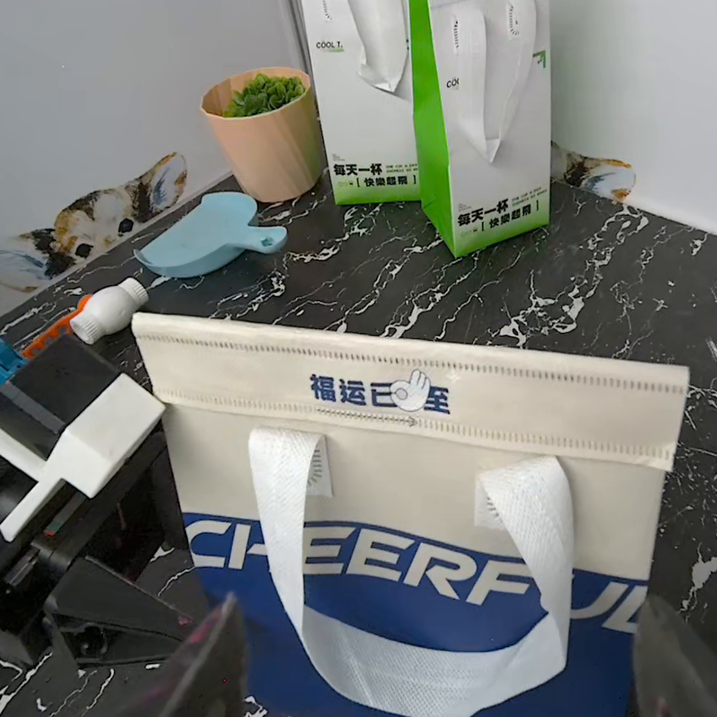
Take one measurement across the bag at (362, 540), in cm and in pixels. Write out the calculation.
Real size ~ 18.4 cm
Endpoints: (185, 521), (648, 571)
Apparent size = sqrt((648 - 185)**2 + (571 - 521)**2) = 466 px
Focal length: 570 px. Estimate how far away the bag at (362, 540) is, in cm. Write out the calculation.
Distance from the camera = focal length * real size / apparent size = 570 * 18.4 / 466 = 22.5 cm
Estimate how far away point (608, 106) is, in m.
0.648
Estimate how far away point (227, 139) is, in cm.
66.5
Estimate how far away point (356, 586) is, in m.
0.233
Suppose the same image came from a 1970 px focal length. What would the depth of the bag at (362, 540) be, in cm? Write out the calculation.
Distance from the camera = focal length * real size / apparent size = 1970 * 18.4 / 466 = 77.8 cm
